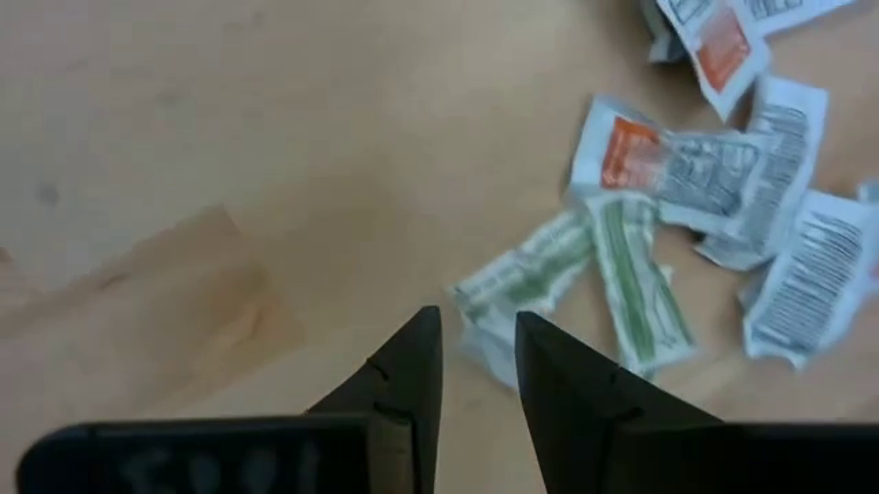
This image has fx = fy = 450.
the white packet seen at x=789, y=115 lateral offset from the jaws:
right 9.8 centimeters
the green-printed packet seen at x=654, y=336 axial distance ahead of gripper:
3.0 centimeters
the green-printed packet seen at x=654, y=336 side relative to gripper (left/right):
right
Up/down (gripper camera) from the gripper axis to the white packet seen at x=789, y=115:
up
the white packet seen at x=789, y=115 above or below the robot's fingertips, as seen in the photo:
above
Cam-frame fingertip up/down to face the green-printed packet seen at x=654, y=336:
down
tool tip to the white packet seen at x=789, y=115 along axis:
4.8 centimeters
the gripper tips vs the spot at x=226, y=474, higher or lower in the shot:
higher
